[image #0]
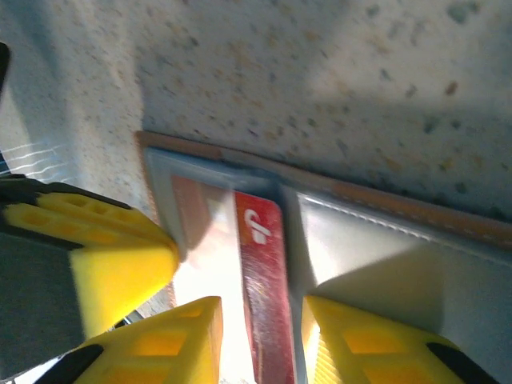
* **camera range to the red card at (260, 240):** 9.5 cm
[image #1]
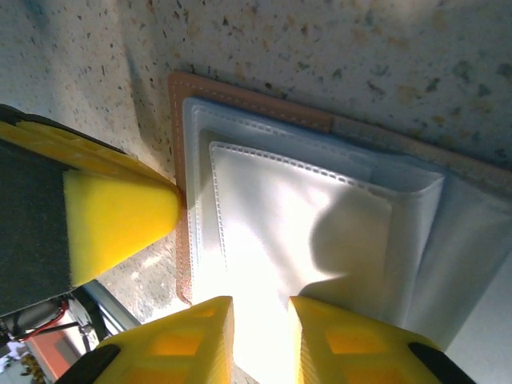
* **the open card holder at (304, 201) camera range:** 7.7 cm
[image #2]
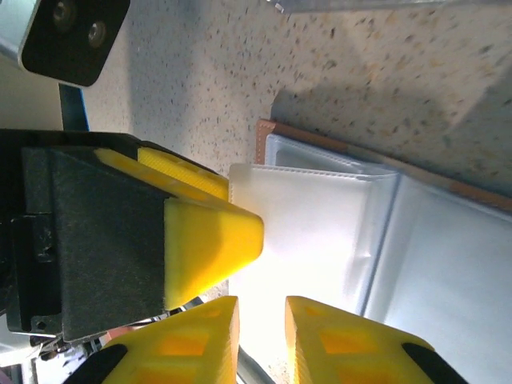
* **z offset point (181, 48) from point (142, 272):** 13.8 cm
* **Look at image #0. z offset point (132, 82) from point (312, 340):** 5.0 cm
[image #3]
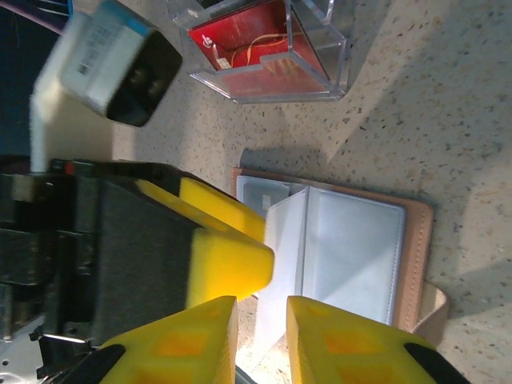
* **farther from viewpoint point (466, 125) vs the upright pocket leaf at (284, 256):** the upright pocket leaf at (284, 256)
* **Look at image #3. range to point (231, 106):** 26.1 cm
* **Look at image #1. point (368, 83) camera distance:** 6.4 cm
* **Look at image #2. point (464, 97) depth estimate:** 9.6 cm
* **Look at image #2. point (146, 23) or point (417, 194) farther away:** point (146, 23)
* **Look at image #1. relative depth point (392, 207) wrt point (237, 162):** -2.5 cm
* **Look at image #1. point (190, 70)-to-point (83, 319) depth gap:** 25.9 cm
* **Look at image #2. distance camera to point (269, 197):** 14.0 cm
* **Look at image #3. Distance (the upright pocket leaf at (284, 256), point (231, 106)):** 13.5 cm
